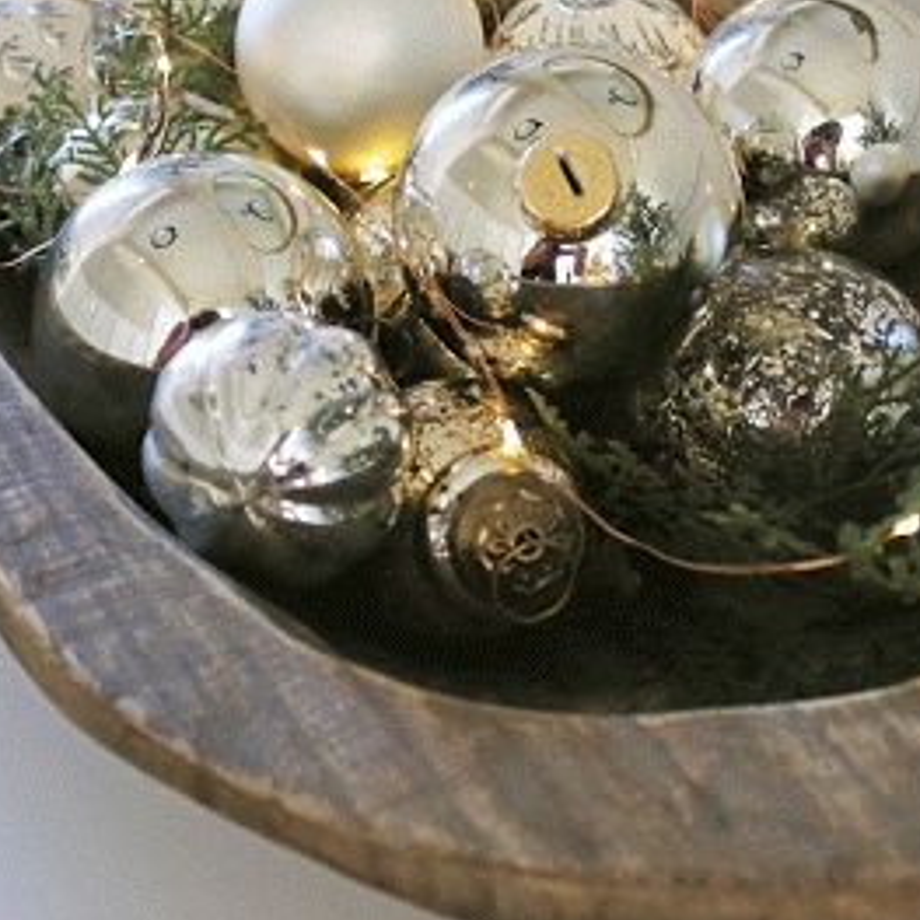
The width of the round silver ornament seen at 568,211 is 0.100 meters.
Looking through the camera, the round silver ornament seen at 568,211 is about 0.768 meters away.
